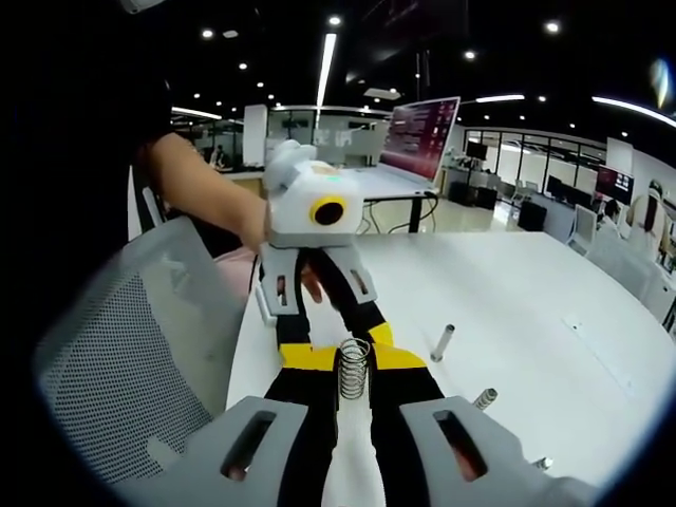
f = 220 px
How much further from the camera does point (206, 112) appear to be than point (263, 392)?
Around 408.3 cm
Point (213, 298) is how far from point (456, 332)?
Around 35.4 cm
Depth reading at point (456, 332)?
Around 29.1 cm
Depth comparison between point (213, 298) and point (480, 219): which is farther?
Point (480, 219)
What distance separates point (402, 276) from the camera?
Around 43.4 cm
